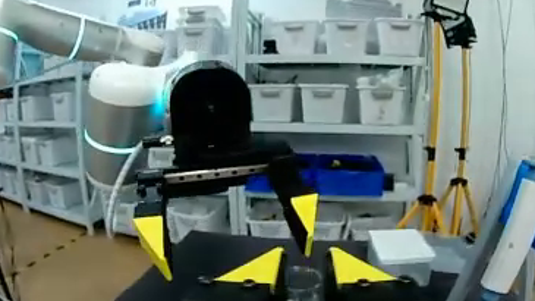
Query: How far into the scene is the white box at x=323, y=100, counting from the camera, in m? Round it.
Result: 1.8m
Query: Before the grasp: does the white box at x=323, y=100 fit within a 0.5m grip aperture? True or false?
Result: true
